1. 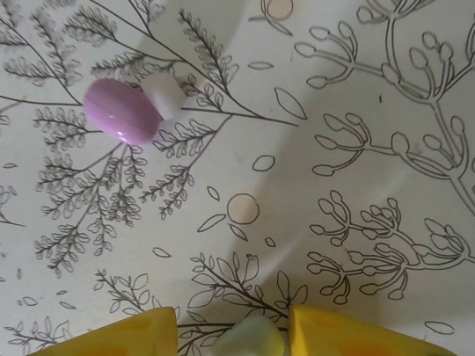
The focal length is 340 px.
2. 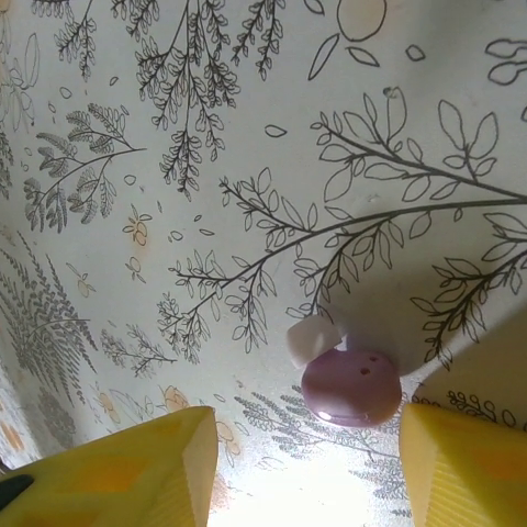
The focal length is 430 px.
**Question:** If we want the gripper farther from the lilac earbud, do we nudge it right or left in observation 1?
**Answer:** right

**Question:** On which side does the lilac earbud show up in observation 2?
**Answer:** right

